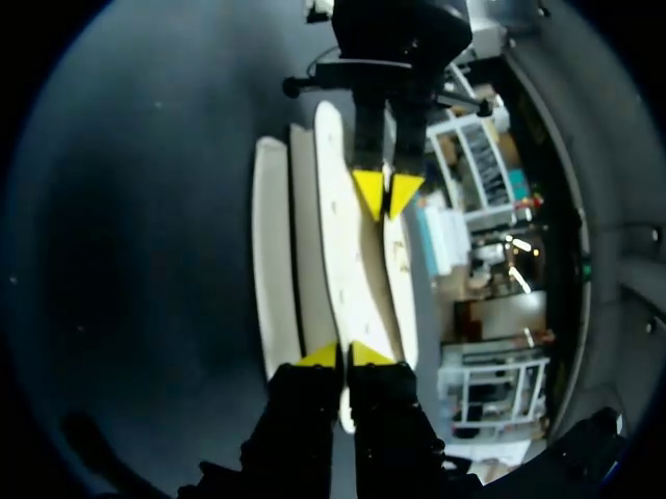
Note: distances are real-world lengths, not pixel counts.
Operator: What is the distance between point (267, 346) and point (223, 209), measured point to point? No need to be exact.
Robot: 9 centimeters
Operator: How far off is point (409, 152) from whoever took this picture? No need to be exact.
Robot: 13 centimeters
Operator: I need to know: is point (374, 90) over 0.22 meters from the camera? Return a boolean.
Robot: false
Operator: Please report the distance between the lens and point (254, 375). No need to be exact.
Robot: 11 centimeters
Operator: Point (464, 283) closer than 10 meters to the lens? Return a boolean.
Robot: true
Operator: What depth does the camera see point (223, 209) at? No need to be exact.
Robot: 12 centimeters
